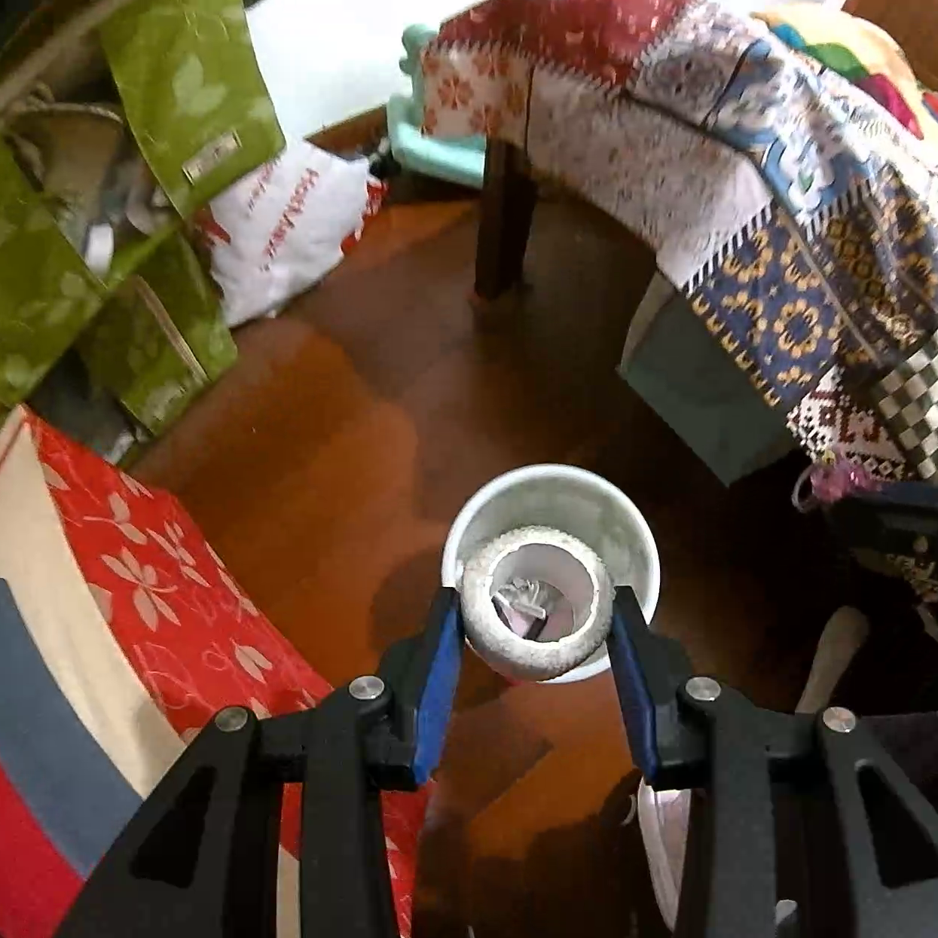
1. Between the patchwork bed cover at 838,255 and the white tape roll, which is at greater depth?
the patchwork bed cover
2. how far is the patchwork bed cover at 838,255 from the white tape roll at 545,555 in real life
approximately 31.6cm
3. Would you mind estimating how wide the white tape roll is?
approximately 3.7cm
